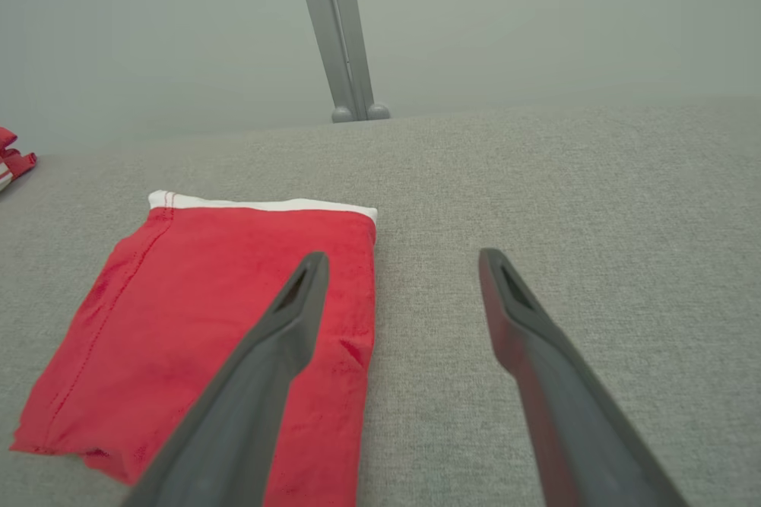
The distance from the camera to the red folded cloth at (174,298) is eight inches.
